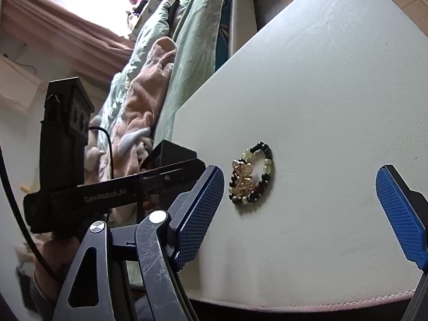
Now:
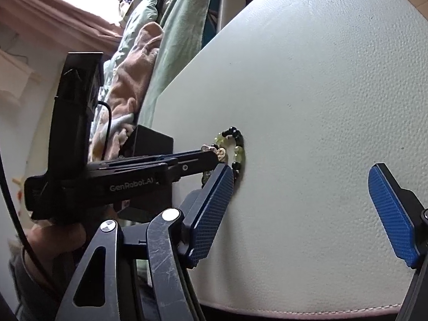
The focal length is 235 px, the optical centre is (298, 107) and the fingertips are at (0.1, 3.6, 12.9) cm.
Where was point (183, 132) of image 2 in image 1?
[207, 146]
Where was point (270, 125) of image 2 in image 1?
[297, 139]
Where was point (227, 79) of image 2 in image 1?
[251, 96]
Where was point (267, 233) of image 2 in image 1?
[296, 235]
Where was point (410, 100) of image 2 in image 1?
[417, 112]
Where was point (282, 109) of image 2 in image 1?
[308, 124]
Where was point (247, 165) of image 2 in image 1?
[276, 176]
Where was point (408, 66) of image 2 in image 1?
[414, 81]
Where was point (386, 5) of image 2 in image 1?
[396, 27]
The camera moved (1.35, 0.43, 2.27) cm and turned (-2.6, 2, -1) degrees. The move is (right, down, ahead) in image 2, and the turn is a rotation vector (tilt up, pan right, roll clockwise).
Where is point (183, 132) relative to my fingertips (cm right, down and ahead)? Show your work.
Match in image 1: (207, 146)
Lens distortion: too large to triangulate
Estimated depth ≈ 28.6 cm
Right of the camera ≈ -15.3 cm
Down from the camera ≈ 3.4 cm
From the fingertips = (right, down, depth) - fingertips = (-15.3, 3.4, 28.6) - (0.1, 3.6, 12.9) = (-15.4, -0.2, 15.7) cm
Between the fingers? no
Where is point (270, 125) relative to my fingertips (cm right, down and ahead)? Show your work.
Match in image 1: (297, 139)
Lens distortion: small
Without the rotation = (297, 139) rotated by (2.6, -2, 1) degrees = (288, 128)
Disparity in x = 288 - 270 = 18 px
Pixels from centre = 288 - 298 = -10 px
Depth = (focal length × move right - pixels from centre × move ahead) / disparity = (235 × 1.35 - (-10) × 2.27) / 18 = (317.25 - (-22.7)) / 18 = 339.95 / 18 = 18.9 cm
Right of the camera = (x - centre x) × depth / focal length = (270 - 298) × 18.9 / 235 = -2.3 cm
Down from the camera = (y - centre y) × depth / focal length = (125 - 107) × 18.9 / 235 = 1.4 cm
From the fingertips = (right, down, depth) - fingertips = (-2.3, 1.4, 18.9) - (0.1, 3.6, 12.9) = (-2.4, -2.2, 6.0) cm
Between the fingers? no
